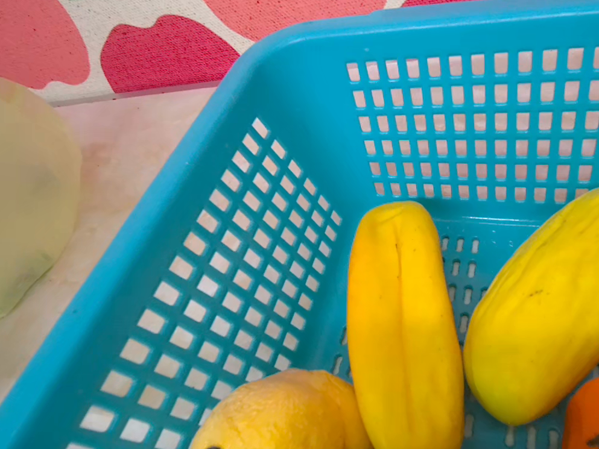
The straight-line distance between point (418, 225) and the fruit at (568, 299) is 75 mm.
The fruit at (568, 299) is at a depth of 128 mm.
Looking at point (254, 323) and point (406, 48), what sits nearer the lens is point (406, 48).
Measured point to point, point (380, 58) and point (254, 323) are 135 mm apart.
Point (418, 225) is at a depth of 186 mm.
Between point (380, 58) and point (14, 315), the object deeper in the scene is point (14, 315).
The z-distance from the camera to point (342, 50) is 193 mm.
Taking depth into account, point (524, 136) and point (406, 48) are 70 mm apart.
